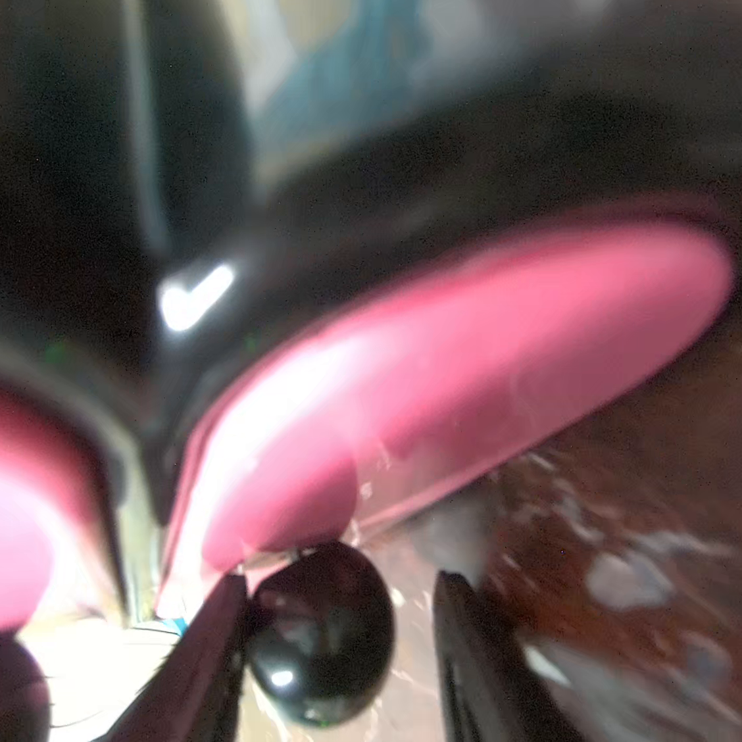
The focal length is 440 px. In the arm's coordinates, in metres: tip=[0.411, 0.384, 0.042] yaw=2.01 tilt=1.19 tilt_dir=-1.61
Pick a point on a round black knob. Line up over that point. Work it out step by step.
Round black knob: pixel (320, 642)
Going straight down, the gripper lands at: (341, 594)
Offset right in the image ≈ 0.012 m, after correcting for the viewing angle (in raw pixels, the point is left of the landing spot)
Offset up in the image ≈ -0.001 m
Image right, in the arm's axes = (cos(yaw), sin(yaw)) = (cos(2.01), sin(2.01)) = (-0.425, 0.905)
Image up, in the arm's axes = (-sin(yaw), cos(yaw)) = (-0.905, -0.425)
Move = offset right × image right + offset up × image up = 0.012 × (-0.425, 0.905) + (-0.001) × (-0.905, -0.425) = (-0.004, 0.011) m
Goal = tip + move = (0.411, 0.384) + (-0.004, 0.011) = (0.407, 0.395) m
Distance to move = √((-0.004)² + 0.011²) = 0.012 m
Lined up before the move (within 0.02 m)? 0.012 < 0.02, so yes
